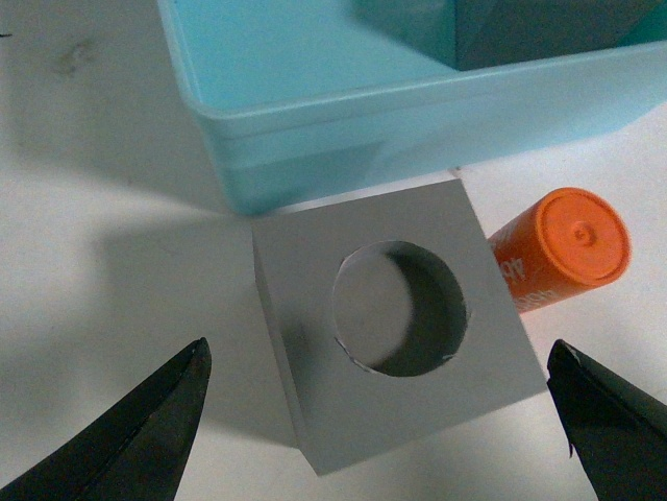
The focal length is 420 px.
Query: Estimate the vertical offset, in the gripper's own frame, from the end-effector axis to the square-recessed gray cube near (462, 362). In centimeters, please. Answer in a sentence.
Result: The TCP, moving up or down in the tool frame to center on the square-recessed gray cube near (462, 362), needs to go 3.6 cm down.
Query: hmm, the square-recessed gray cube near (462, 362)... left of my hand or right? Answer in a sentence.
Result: Relative to the gripper, the square-recessed gray cube near (462, 362) is on the right.
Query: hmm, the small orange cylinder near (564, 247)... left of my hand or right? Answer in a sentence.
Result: Relative to the gripper, the small orange cylinder near (564, 247) is on the right.
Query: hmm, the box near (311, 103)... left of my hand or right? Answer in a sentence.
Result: Relative to the gripper, the box near (311, 103) is on the left.
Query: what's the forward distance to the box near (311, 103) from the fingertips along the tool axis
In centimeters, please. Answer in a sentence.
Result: In the gripper's forward direction, the gap from the tips to the box near (311, 103) measures 7.8 cm.
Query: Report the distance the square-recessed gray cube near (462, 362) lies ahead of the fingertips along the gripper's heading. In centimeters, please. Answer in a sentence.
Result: The gripper's remaining advance to be level with the square-recessed gray cube near (462, 362) is 3.0 cm.
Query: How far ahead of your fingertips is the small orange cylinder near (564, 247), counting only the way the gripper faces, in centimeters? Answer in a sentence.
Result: Along the gripper's pointing direction, the small orange cylinder near (564, 247) lies ahead of the fingertips by 7.6 cm.
